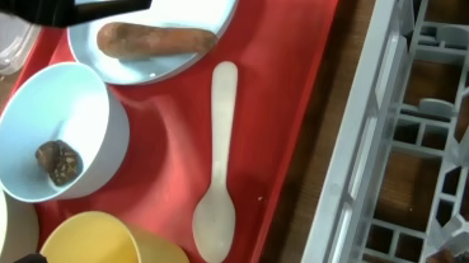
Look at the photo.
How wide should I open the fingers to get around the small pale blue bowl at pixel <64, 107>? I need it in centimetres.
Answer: 11.5 cm
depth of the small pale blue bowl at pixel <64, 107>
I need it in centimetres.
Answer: 37.1 cm
